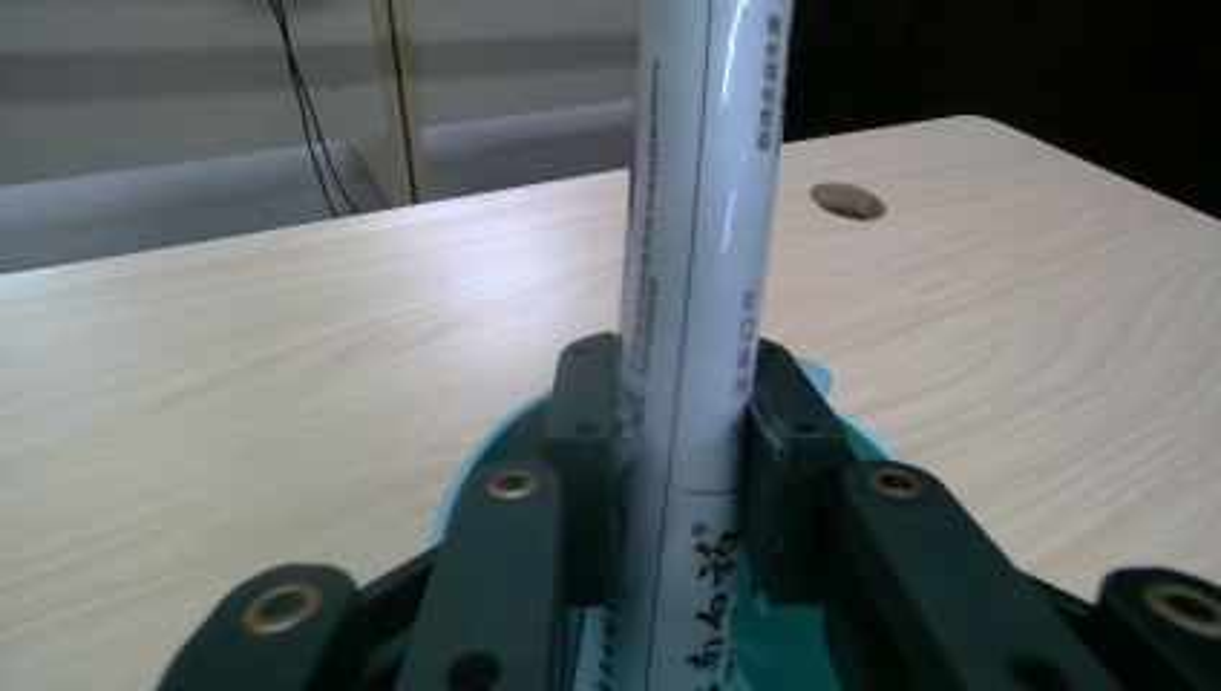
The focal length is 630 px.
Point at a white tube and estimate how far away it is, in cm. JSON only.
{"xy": [715, 41], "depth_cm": 7.4}
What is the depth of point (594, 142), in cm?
187.9
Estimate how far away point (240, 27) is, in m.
1.084
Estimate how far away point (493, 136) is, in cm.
179.1
